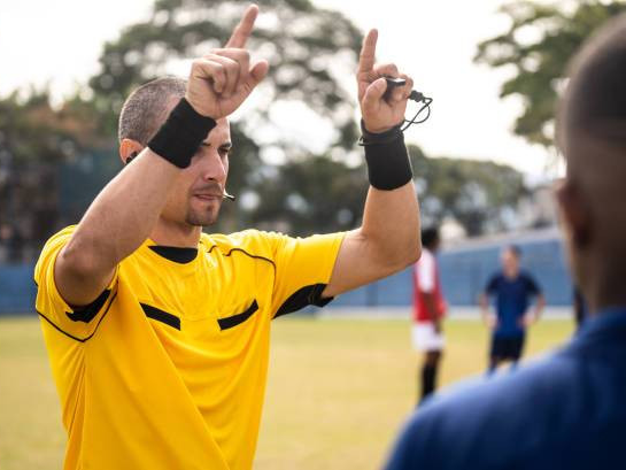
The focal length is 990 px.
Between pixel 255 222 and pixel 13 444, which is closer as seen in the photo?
pixel 13 444

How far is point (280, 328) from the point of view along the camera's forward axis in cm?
3210

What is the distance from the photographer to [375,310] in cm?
4093

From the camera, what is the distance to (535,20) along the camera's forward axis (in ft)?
134

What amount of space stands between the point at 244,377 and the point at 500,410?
1966 millimetres

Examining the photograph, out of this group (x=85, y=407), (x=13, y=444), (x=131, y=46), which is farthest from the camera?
(x=131, y=46)

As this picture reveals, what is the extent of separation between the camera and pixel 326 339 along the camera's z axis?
26483mm

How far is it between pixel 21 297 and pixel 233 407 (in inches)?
1485

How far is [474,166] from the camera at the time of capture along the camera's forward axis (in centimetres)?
5282

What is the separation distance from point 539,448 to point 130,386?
6.16ft

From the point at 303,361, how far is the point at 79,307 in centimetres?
1748

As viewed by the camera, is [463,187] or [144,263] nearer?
[144,263]

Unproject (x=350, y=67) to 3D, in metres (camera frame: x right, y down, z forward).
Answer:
(2.00, -8.85, 52.03)

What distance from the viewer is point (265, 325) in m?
3.37

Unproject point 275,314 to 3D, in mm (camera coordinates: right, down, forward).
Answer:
(-137, 287, 3575)

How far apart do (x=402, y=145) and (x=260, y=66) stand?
2.29 feet

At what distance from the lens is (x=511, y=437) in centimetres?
129

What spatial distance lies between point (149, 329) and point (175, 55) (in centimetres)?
4788

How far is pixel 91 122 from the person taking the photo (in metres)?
51.5

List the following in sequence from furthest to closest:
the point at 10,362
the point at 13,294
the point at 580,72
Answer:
the point at 13,294, the point at 10,362, the point at 580,72

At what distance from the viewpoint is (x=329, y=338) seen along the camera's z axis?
88.4 feet

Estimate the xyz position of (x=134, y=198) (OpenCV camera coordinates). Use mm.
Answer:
(-467, -96, 2587)
